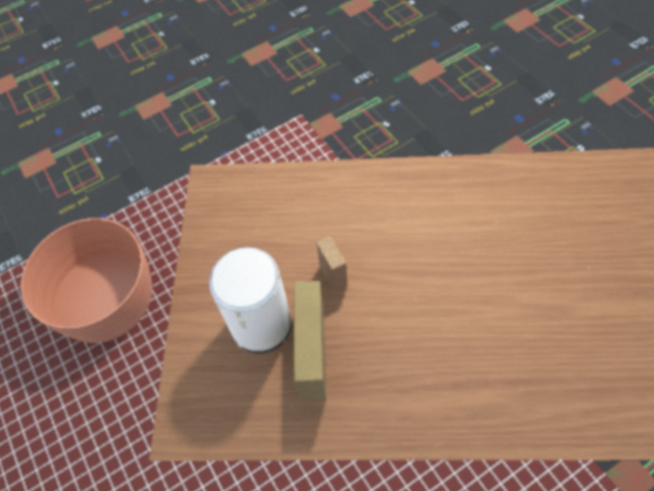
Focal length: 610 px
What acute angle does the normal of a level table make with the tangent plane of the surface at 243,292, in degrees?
Approximately 90°.
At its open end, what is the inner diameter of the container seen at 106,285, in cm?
Approximately 13 cm.
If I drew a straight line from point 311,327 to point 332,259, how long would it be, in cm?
Approximately 8 cm.
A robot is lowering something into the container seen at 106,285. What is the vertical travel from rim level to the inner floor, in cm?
Approximately 6 cm.
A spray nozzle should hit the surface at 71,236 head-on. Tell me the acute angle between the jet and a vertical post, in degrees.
Approximately 85°.
